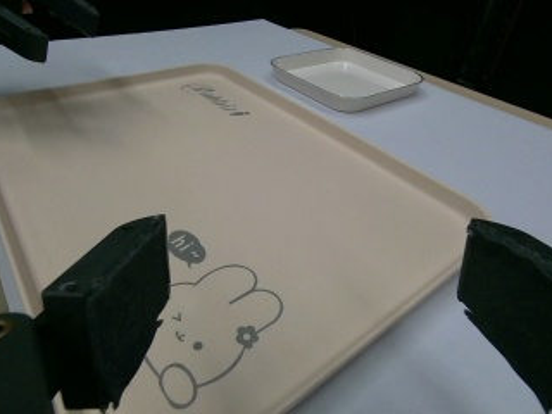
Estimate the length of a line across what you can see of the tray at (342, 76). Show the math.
True span ≈ 17.8 cm
Opposite edges: (278, 80), (421, 80)
Span in the image = 421 - 278 = 143 px
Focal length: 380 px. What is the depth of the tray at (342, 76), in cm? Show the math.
Depth = focal length × true span / span in the image = 380 × 17.8 / 143 = 47.3 cm
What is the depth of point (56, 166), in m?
0.289
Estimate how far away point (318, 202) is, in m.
0.272
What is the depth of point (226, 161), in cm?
30.9
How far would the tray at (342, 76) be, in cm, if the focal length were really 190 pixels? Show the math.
Depth = focal length × true span / span in the image = 190 × 17.8 / 143 = 23.7 cm
